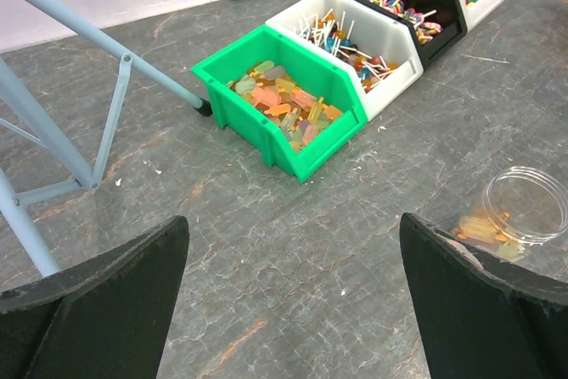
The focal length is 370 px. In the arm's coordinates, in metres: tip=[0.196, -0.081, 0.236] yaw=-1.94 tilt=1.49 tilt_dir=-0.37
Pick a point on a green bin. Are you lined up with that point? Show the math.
Green bin: at (262, 45)
Spot straight below the gripper: (301, 337)
Gap right in the picture: about -0.044 m
Gap up in the picture: about 0.342 m
Picture right, in the arm's axes = (cos(yaw), sin(yaw)) = (cos(-1.94), sin(-1.94)) = (-0.361, -0.933)
Picture up, in the arm's axes = (-sin(yaw), cos(yaw)) = (0.933, -0.361)
Move = gap right * picture right + gap up * picture up = -0.044 * (-0.361, -0.933) + 0.342 * (0.933, -0.361) = (0.335, -0.082) m
New position = tip + move = (0.196, -0.081) + (0.335, -0.082) = (0.531, -0.163) m
Length of the move = sqrt(0.335^2 + (-0.082)^2) = 0.345 m
Lined up (within 0.02 m)? 0.345 >= 0.02, so no
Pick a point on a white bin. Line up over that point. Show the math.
White bin: at (379, 35)
Spot straight below the gripper: (301, 337)
Gap right in the picture: about 0.112 m
Gap up in the picture: about 0.366 m
Picture right, in the arm's axes = (cos(yaw), sin(yaw)) = (cos(-1.94), sin(-1.94)) = (-0.361, -0.933)
Picture up, in the arm's axes = (-sin(yaw), cos(yaw)) = (0.933, -0.361)
Move = gap right * picture right + gap up * picture up = 0.112 * (-0.361, -0.933) + 0.366 * (0.933, -0.361) = (0.301, -0.237) m
New position = tip + move = (0.196, -0.081) + (0.301, -0.237) = (0.497, -0.318) m
Length of the move = sqrt(0.301^2 + (-0.237)^2) = 0.383 m
Lined up before moving (within 0.02 m)? 0.383 >= 0.02, so no
